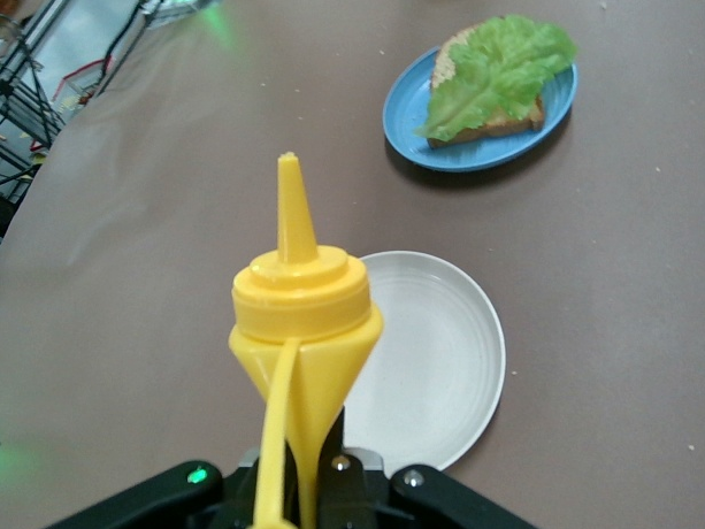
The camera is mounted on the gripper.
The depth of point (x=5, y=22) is one thousand four hundred thirty-nine millimetres.
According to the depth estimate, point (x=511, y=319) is three hundred sixty-eight millimetres from the camera.
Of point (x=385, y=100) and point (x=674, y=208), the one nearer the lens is point (x=674, y=208).
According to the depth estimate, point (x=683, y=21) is four hundred forty-five millimetres from the camera.
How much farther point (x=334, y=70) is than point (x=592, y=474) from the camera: three hundred twenty-nine millimetres.
